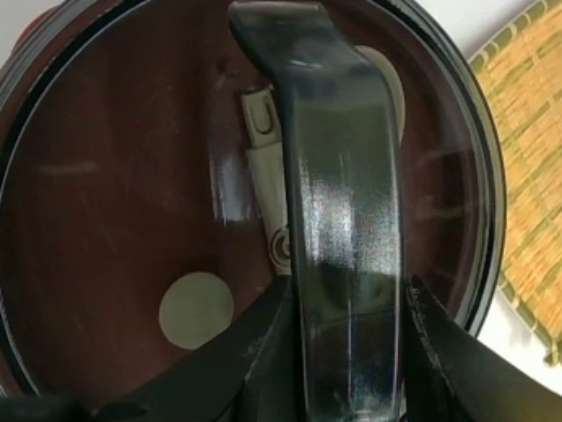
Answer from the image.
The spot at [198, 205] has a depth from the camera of 6 inches.
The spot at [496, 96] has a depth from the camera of 15 inches.
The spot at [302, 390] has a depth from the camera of 5 inches.
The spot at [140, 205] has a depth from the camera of 6 inches.
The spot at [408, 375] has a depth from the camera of 5 inches.
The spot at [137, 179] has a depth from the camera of 6 inches.
